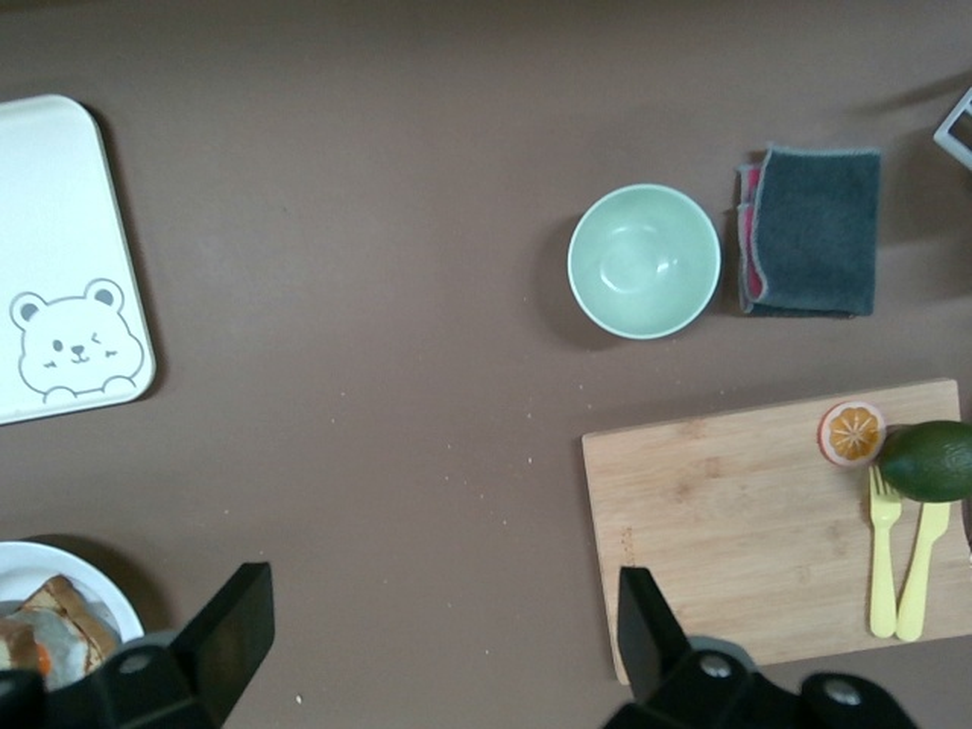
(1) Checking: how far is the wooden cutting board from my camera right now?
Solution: 52.0 centimeters.
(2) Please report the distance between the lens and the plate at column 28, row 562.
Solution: Around 53.2 centimeters.
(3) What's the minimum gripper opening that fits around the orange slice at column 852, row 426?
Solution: Probably around 5.7 centimeters.
